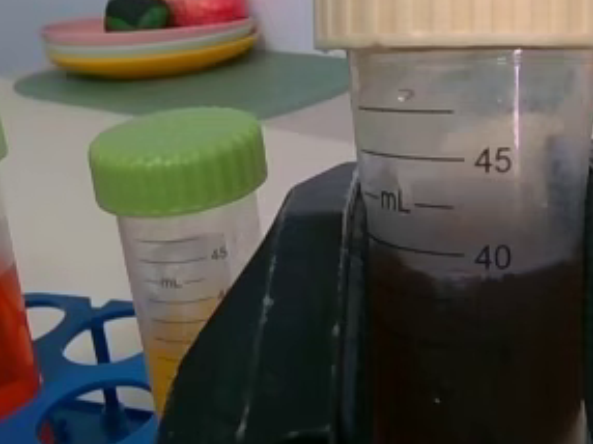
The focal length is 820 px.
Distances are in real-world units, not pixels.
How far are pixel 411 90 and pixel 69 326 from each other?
0.184m

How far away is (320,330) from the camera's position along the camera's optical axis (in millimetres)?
67

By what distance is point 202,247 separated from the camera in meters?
0.161

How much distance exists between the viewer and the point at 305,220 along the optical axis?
3.19 inches

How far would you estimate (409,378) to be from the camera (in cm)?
8.6

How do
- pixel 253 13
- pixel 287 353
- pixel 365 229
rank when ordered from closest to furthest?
pixel 287 353 < pixel 365 229 < pixel 253 13

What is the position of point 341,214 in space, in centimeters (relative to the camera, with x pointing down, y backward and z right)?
(-0.1, -8.2, 0.5)

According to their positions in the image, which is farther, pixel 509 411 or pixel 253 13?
pixel 253 13

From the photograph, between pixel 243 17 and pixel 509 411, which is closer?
pixel 509 411

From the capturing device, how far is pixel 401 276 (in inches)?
3.31

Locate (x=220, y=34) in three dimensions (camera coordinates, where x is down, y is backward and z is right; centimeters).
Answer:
(-17.1, -74.6, -6.8)

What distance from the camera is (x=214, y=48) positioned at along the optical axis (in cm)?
74.5

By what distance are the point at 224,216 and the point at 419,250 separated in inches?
3.29

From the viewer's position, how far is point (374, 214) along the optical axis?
0.281ft

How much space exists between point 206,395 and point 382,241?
2.8 centimetres

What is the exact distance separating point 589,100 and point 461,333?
2.7 centimetres

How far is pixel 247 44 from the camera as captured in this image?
771mm

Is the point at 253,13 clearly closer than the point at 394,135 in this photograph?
No

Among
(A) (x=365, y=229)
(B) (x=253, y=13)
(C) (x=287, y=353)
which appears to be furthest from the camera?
(B) (x=253, y=13)

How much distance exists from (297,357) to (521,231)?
27 millimetres

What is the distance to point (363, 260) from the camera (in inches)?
3.28

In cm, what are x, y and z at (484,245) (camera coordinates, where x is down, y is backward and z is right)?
(0.2, -7.9, 1.8)

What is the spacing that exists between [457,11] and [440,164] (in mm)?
15
